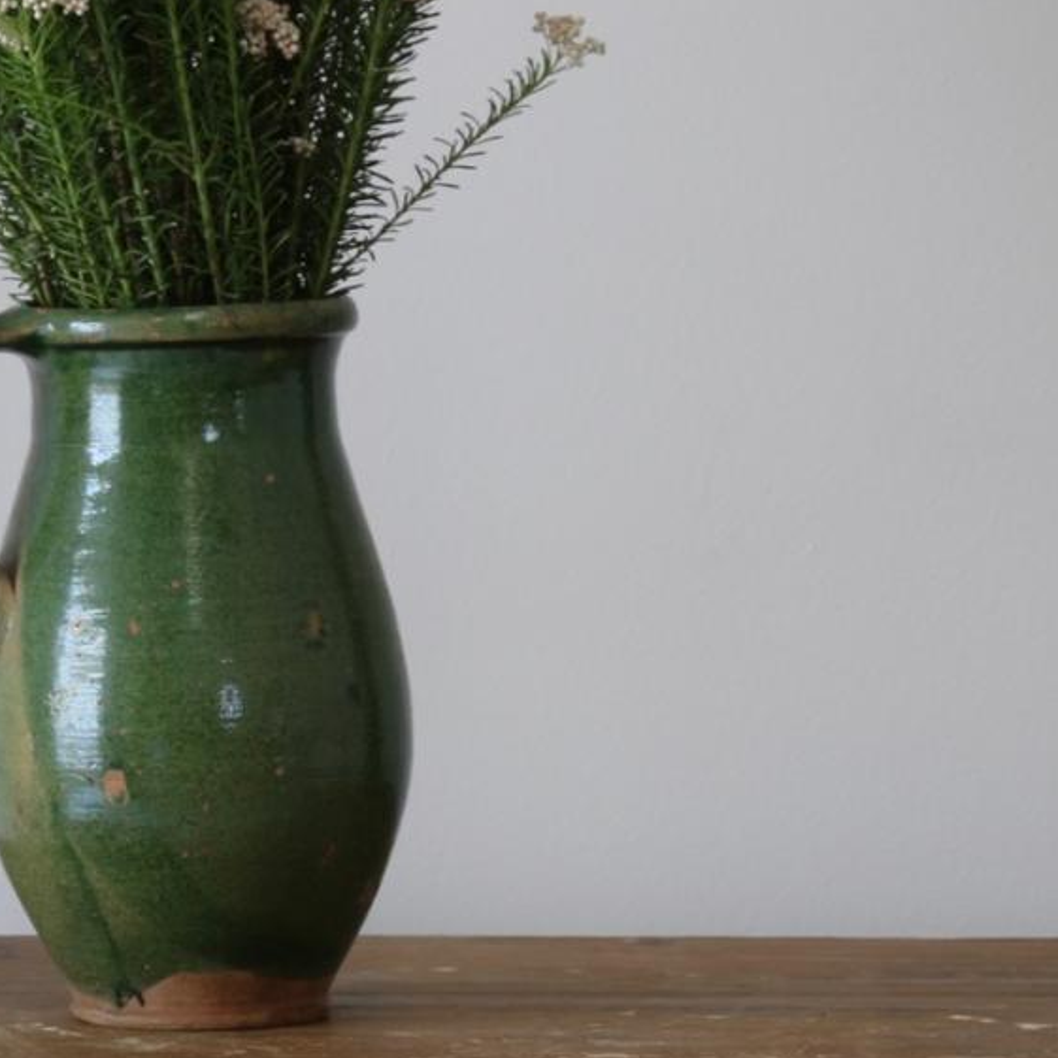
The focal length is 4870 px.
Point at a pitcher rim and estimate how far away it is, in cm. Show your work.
Location: (181, 325)
Edges: (4, 325), (357, 317)
Size in pixels = √((357 − 4)² + (325 − 317)²) = 353 px
Actual size ≈ 13.0 cm
Distance from the camera = focal length × actual size / size in pixels = 4870 × 13.0 / 353 = 179.3 cm
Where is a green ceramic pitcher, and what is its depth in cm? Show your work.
Location: (181, 657)
Edges: (136, 315), (225, 1024)
Size in pixels = √((225 − 136)² + (1024 − 315)²) = 715 px
Actual size ≈ 26.5 cm
Distance from the camera = focal length × actual size / size in pixels = 4870 × 26.5 / 715 = 180.5 cm
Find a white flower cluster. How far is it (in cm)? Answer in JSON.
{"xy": [0, 14], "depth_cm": 172.4}
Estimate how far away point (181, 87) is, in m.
1.765
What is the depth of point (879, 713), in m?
2.208
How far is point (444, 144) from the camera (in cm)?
214.1
